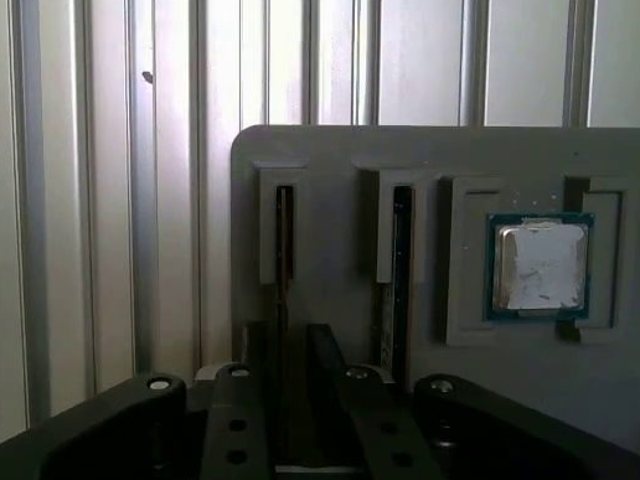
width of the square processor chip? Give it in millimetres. Best guess: 34 millimeters.
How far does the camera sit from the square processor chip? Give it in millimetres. Roughly 163 millimeters.
